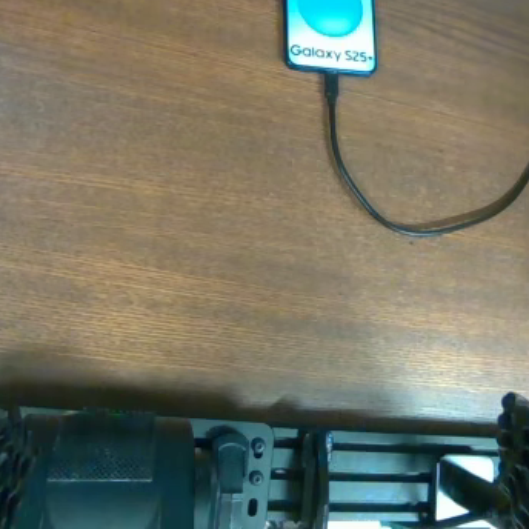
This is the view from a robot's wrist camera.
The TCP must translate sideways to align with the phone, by 2 inches right.
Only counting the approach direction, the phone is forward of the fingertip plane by 14 inches.
